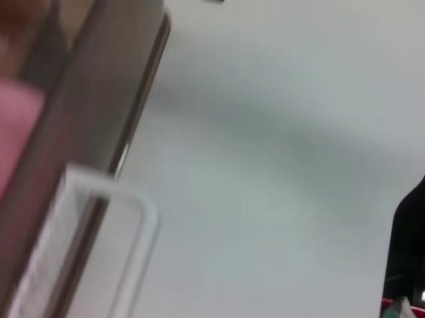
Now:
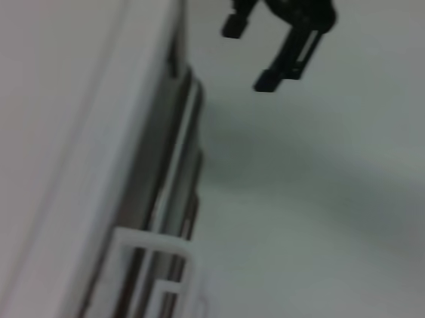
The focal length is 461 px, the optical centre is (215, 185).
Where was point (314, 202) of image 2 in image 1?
[222, 155]
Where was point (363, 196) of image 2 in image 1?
[271, 153]
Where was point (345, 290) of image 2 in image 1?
[241, 242]
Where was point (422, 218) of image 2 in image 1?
[326, 180]
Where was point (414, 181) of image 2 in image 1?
[324, 144]
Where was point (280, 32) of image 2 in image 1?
out of view
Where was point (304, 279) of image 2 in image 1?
[202, 228]
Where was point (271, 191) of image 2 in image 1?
[180, 141]
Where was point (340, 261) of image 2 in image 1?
[240, 215]
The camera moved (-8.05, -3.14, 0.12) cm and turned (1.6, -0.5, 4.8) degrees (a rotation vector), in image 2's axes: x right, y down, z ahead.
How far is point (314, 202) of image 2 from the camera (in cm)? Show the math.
In image 1: (222, 155)
Lens distortion: small
With the camera's turn undone = (222, 155) rotated by (-1.6, 0.5, -4.8) degrees = (224, 167)
Shift in x = 224 - 314 = -90 px
Pixels from centre = 224 - 215 = 9 px
Depth = (focal length × move right - pixels from centre × move ahead) / shift = (461 × (-8.05) - 9 × 0.12) / (-90) = (-3711.05 - 1.08) / (-90) = -3712.13 / (-90) = 41.2 cm
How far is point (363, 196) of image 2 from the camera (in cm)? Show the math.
In image 1: (271, 153)
Lens distortion: small
With the camera's turn undone = (271, 153) rotated by (-1.6, 0.5, -4.8) degrees = (273, 161)
Shift in x = 273 - 363 = -90 px
Pixels from centre = 273 - 215 = 58 px
Depth = (focal length × move right - pixels from centre × move ahead) / shift = (461 × (-8.05) - 58 × 0.12) / (-90) = (-3711.05 - 6.96) / (-90) = -3718.01 / (-90) = 41.3 cm
